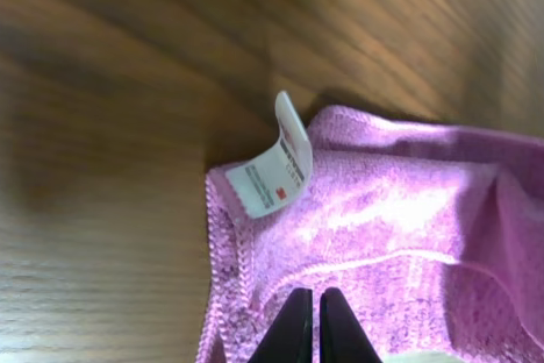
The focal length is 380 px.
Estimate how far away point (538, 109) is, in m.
0.265
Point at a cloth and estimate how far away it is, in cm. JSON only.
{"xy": [492, 237], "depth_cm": 18.0}
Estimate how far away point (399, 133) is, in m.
0.175
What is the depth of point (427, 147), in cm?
18.6
